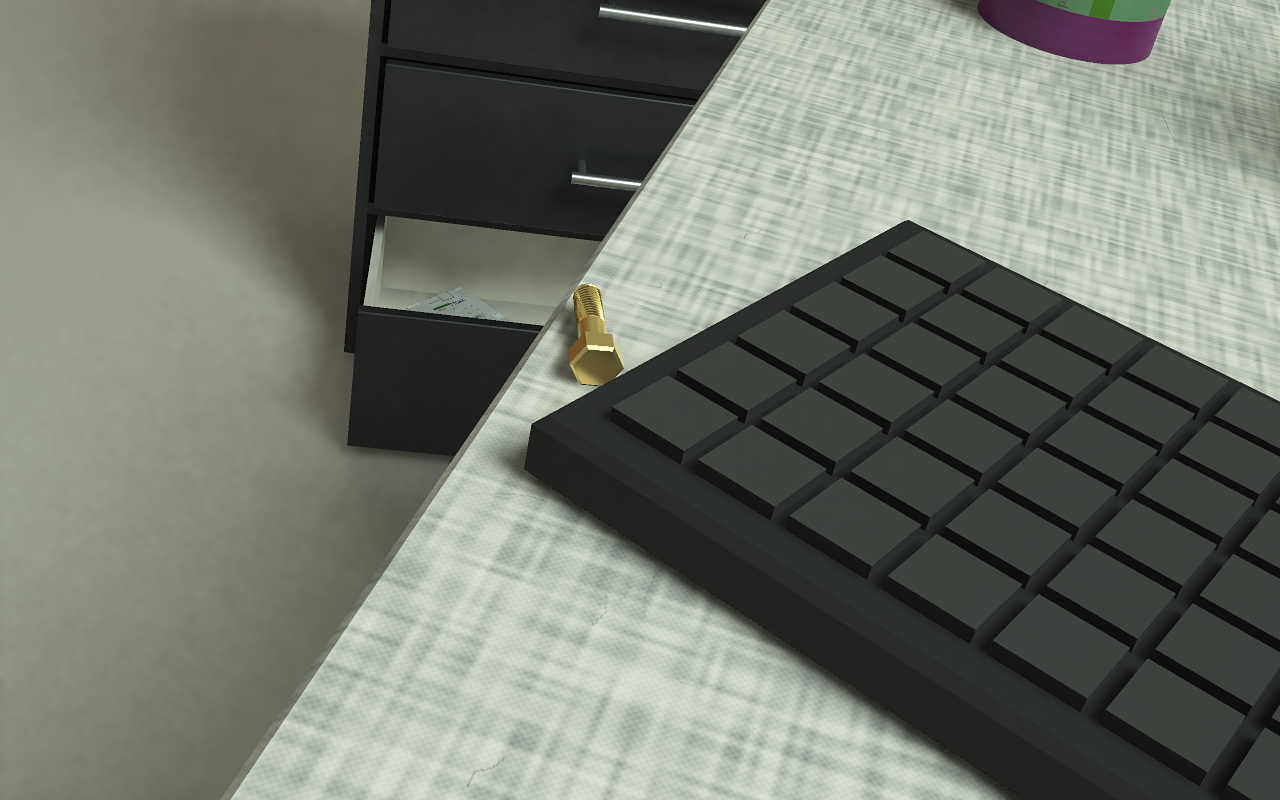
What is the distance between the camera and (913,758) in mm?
234

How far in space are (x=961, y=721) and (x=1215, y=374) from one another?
121 millimetres

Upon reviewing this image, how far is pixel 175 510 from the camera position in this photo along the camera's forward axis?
50.69 inches

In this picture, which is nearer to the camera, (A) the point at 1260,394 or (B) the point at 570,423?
(B) the point at 570,423

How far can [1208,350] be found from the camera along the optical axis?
0.358 m

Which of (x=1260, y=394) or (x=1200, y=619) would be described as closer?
(x=1200, y=619)

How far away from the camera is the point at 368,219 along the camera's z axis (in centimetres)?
148.6

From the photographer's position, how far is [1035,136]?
44.8 cm

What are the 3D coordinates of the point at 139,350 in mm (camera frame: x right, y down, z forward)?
(-476, -47, 1464)

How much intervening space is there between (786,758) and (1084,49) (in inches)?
13.71

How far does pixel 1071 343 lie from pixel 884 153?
12.1 centimetres

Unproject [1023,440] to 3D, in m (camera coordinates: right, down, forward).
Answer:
(0.071, 0.007, 0.285)

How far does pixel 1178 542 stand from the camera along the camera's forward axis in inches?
10.36

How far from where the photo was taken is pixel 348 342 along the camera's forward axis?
1515mm

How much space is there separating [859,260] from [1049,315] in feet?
0.138

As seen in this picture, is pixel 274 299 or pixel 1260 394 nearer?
pixel 1260 394

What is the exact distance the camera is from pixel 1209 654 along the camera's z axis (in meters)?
0.240

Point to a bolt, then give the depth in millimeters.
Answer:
[593,342], 297 millimeters
